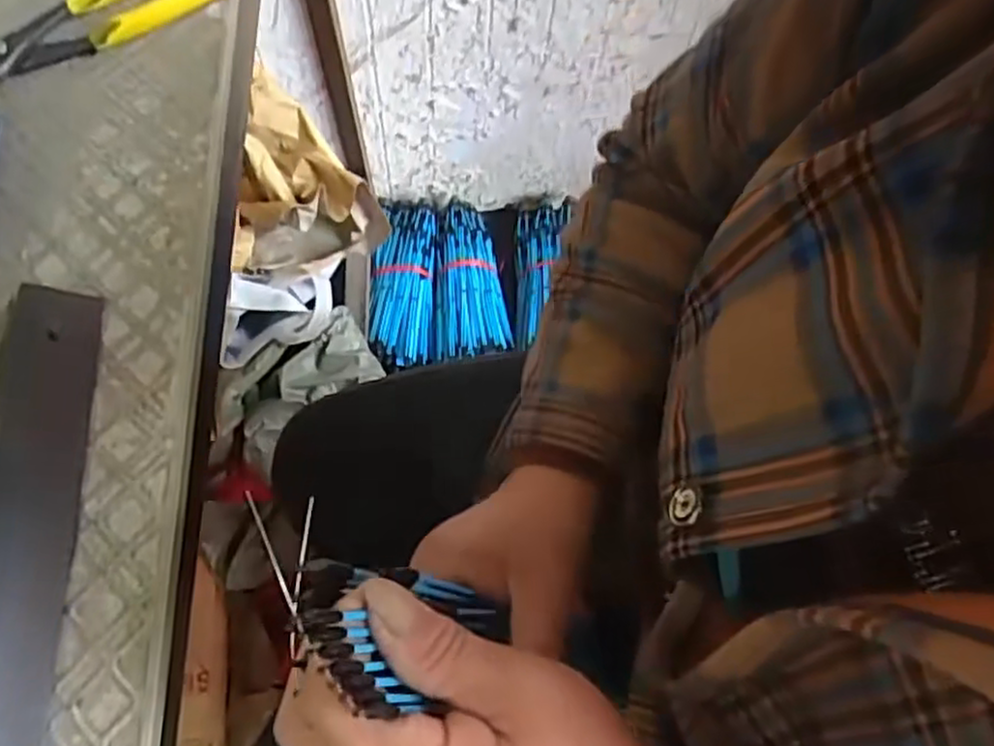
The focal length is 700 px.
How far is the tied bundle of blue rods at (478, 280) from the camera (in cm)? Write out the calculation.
Edges: (461, 204), (473, 356)
Physical size ≈ 24.9 cm
Size in the image = √((473 - 461)² + (356 - 204)²) = 152 px
Distance = focal length · physical size / size in the image = 700 · 24.9 / 152 = 114.7 cm
